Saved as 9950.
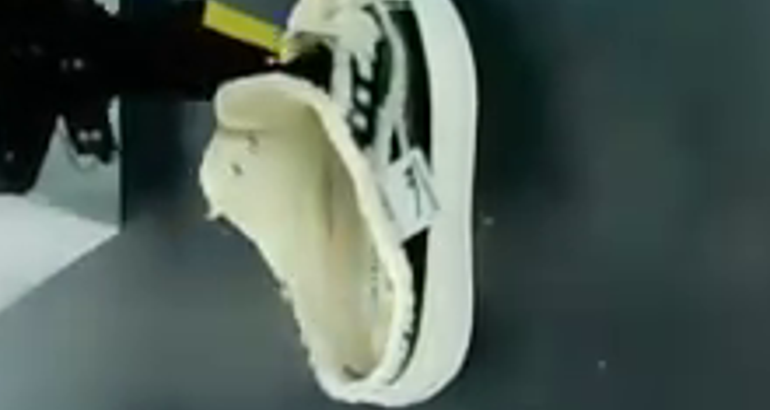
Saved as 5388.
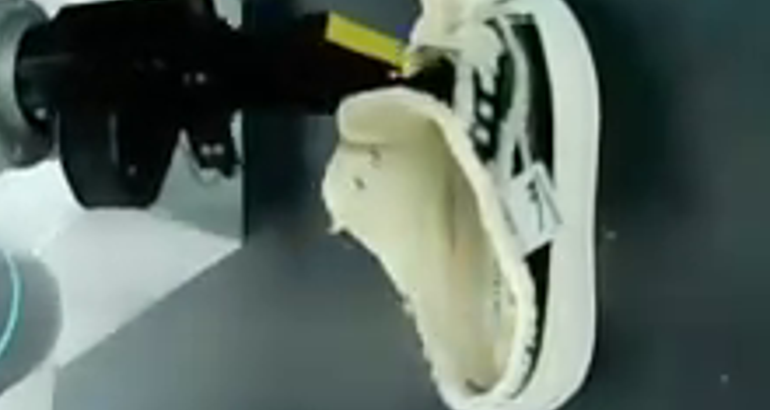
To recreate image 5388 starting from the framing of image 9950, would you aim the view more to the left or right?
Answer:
left
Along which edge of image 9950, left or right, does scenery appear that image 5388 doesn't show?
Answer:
right
